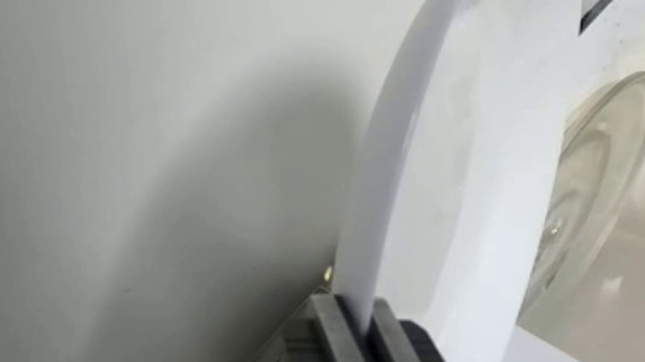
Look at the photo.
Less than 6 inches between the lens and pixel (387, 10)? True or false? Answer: False
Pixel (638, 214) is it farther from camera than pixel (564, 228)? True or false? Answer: True
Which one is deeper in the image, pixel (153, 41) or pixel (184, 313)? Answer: Pixel (184, 313)
